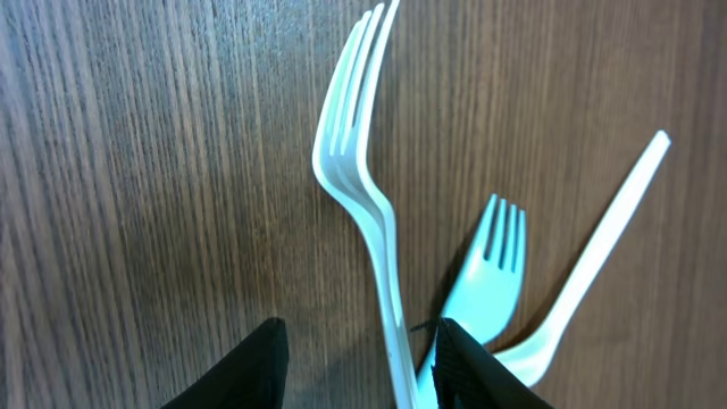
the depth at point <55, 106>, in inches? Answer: 3 in
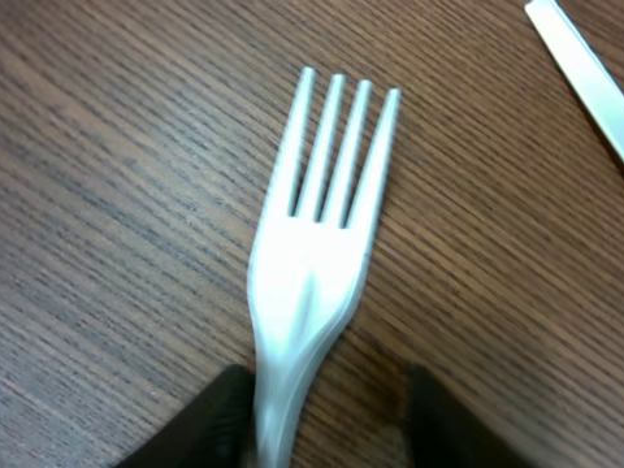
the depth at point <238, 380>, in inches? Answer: 3 in
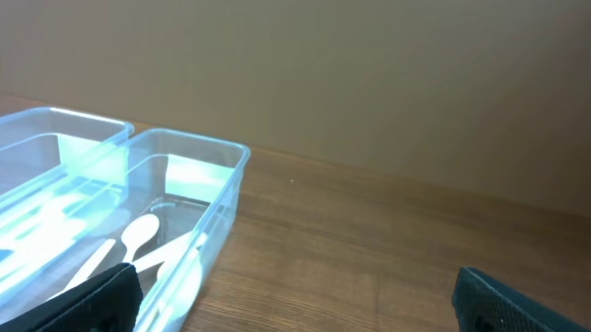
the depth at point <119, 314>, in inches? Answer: 3 in
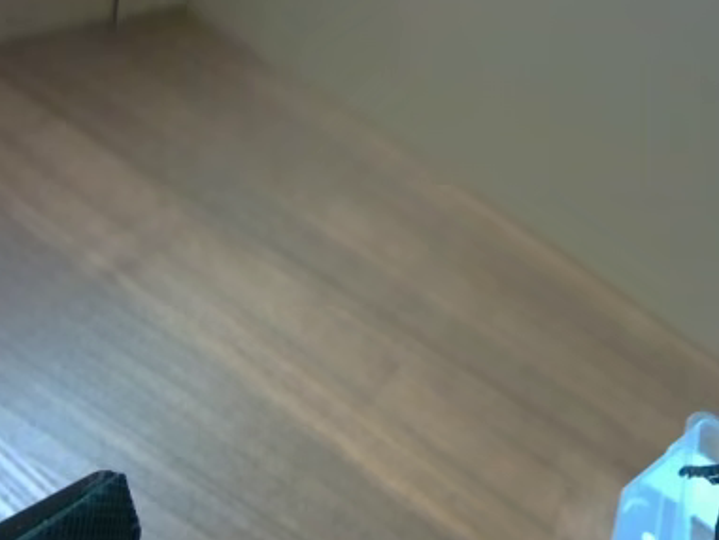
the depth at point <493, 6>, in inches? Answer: 23 in
